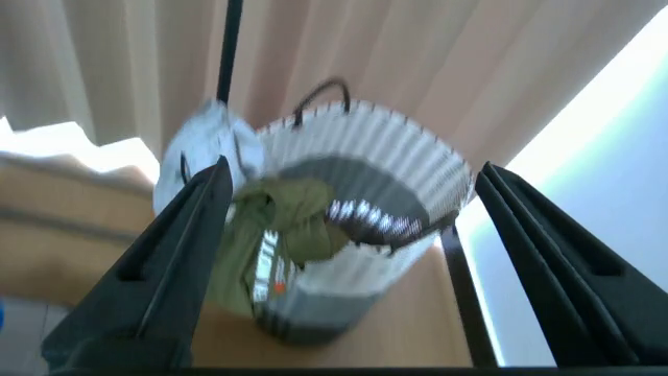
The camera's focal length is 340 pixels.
From the viewpoint of this photo, the point at x=377, y=344 is eight hundred forty-eight millimetres away.
In camera coordinates, the point at x=461, y=252 has a depth of one thousand ninety-two millimetres.
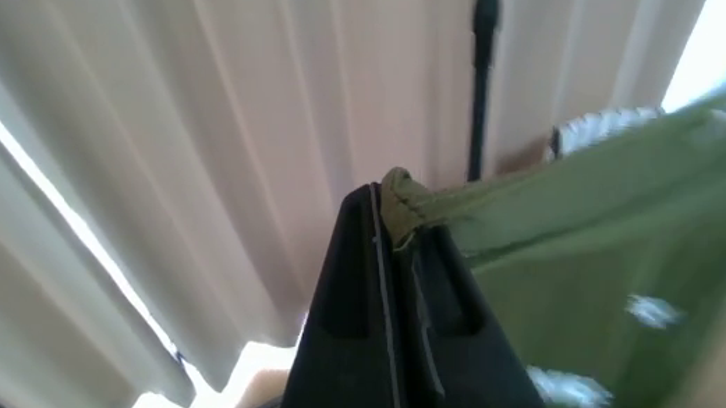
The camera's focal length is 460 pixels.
From the viewpoint of this photo, the point at x=94, y=234 is six hundred eighty-four millimetres away.
In camera coordinates, the point at x=208, y=63 has a depth of six hundred sixty-nine millimetres.
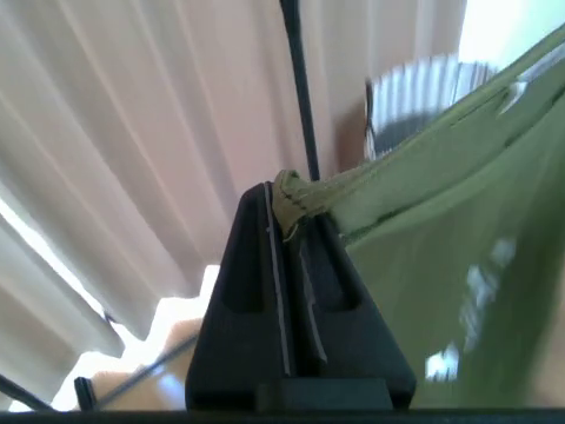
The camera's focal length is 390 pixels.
From the viewpoint of this photo, the point at x=339, y=61 is one thousand thirty-nine millimetres away.
In camera coordinates, the point at x=389, y=52 has a depth of one thousand one hundred thirty-nine millimetres.
